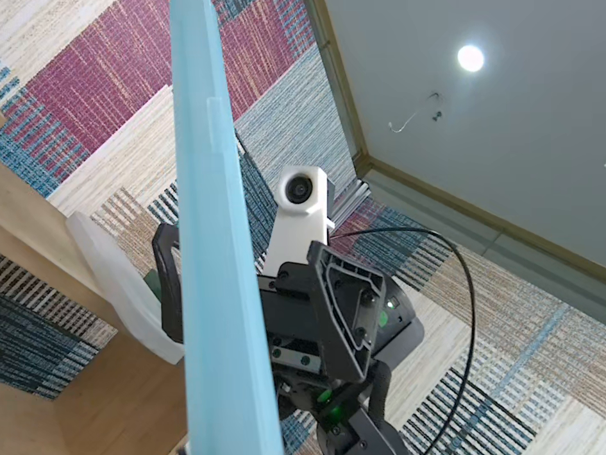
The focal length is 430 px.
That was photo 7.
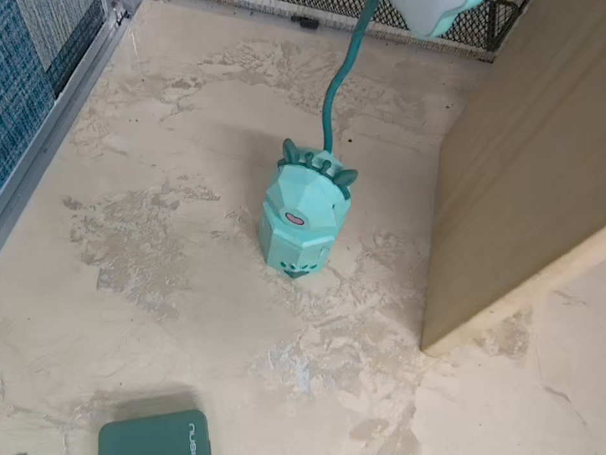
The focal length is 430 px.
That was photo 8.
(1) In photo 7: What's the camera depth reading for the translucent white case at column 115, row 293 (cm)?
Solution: 34.6
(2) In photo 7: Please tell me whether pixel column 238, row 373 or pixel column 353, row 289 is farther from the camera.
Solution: pixel column 353, row 289
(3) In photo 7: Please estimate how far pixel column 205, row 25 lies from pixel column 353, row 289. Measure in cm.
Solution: 15.8
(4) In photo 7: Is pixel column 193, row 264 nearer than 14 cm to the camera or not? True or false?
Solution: True.
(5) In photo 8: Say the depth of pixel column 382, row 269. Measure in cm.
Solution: 36.9
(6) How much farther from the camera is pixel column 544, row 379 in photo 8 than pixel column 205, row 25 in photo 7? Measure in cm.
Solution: 20.1
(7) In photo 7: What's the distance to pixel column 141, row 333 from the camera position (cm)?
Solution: 33.4
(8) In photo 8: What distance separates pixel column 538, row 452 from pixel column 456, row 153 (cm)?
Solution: 22.1
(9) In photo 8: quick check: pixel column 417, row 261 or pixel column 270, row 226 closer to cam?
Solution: pixel column 270, row 226
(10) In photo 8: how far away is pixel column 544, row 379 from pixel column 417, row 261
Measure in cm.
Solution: 12.0
